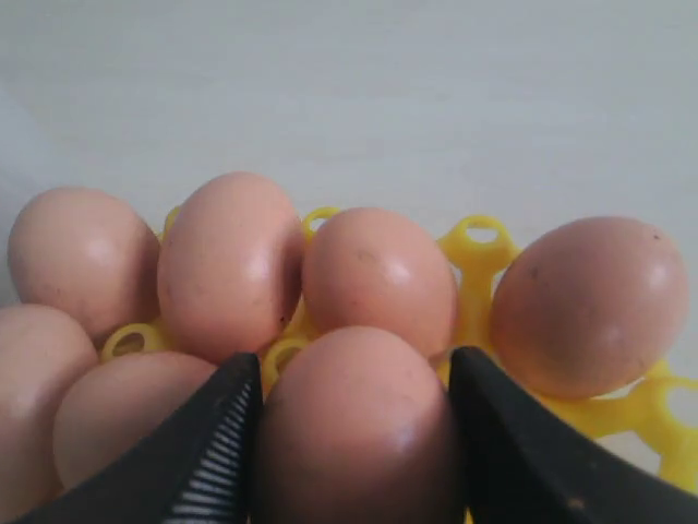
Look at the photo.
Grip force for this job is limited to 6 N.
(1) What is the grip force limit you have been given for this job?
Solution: The grip force limit is 6 N.
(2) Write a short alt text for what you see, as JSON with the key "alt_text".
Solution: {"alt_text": "Black gripper fingers around a brown egg, with more brown eggs in a yellow tray on a pale surface"}
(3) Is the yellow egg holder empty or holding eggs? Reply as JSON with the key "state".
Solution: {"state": "holding eggs"}
(4) Find the distance between the far-row eggs located at (376, 278) and the brown egg located at (354, 427). Answer in inches.
Solution: Roughly 2 inches.
(5) Say whether the point at (594, 156) sits closer to the lens than the brown egg located at (354, 427) does. Return a boolean.
Solution: False
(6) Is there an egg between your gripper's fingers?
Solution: Yes, there is.
